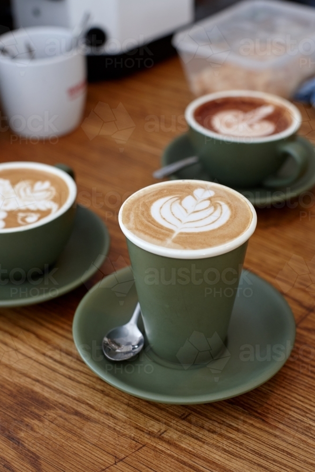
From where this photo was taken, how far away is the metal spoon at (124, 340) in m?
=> It's about 0.537 metres away.
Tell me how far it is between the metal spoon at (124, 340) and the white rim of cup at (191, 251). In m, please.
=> About 0.101 metres apart.
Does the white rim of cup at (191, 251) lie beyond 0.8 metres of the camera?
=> no
